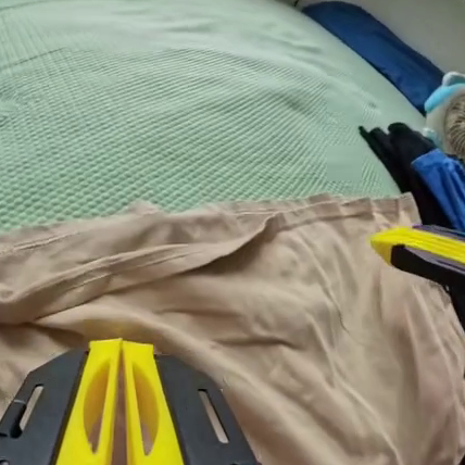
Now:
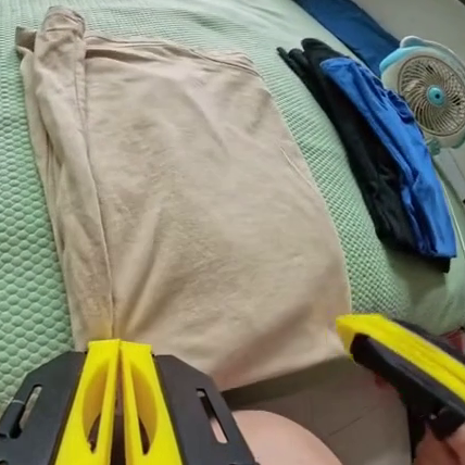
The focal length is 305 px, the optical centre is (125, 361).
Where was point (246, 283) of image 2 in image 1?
out of view
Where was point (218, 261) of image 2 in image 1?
[377, 462]
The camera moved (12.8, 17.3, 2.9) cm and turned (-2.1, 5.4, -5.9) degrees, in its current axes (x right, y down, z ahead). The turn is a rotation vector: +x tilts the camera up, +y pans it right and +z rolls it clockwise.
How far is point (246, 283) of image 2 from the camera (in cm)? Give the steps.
In image 1: out of view, so can't triangulate
Depth by eye: about 20.8 cm
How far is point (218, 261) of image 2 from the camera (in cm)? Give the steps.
In image 1: (377, 462)
Lens distortion: too large to triangulate
Depth by eye: about 20.2 cm
